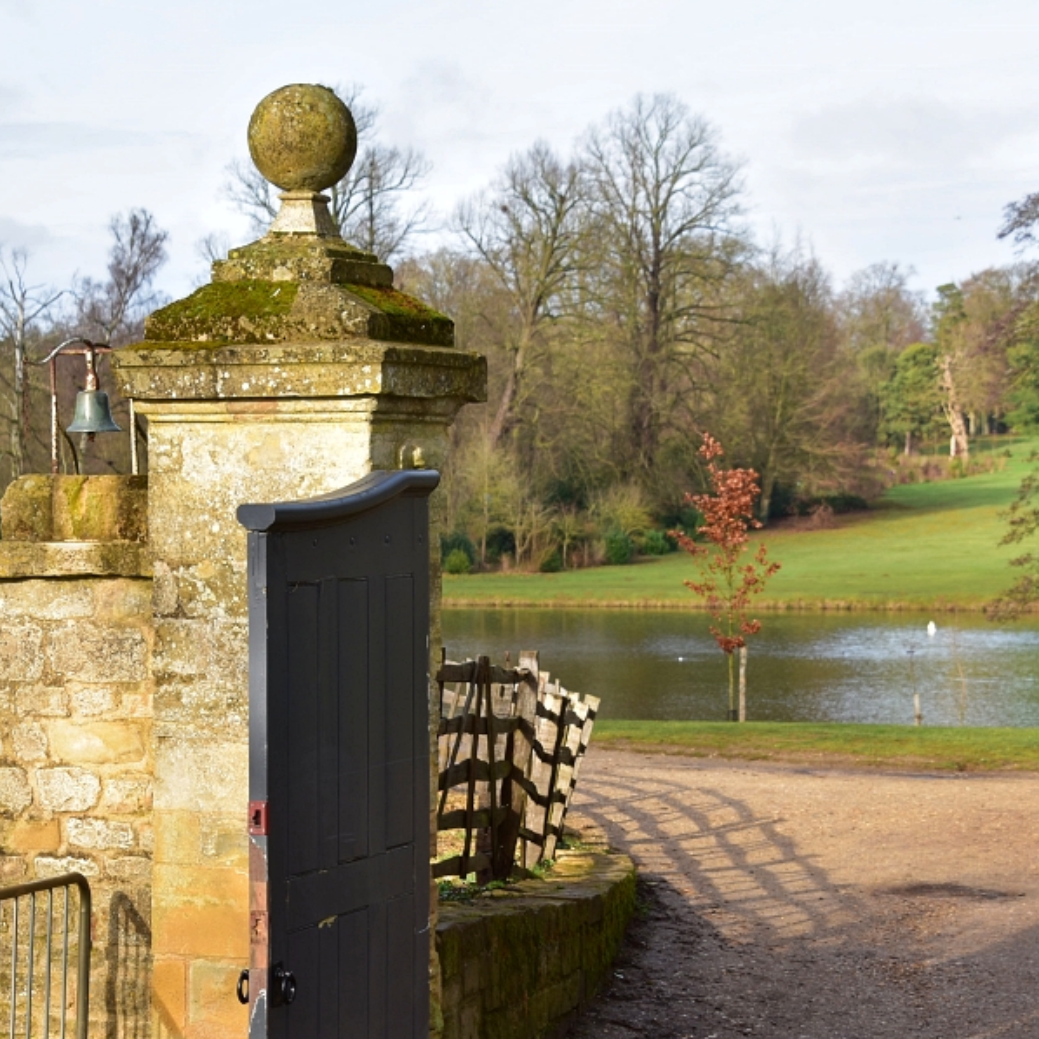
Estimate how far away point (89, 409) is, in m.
7.422
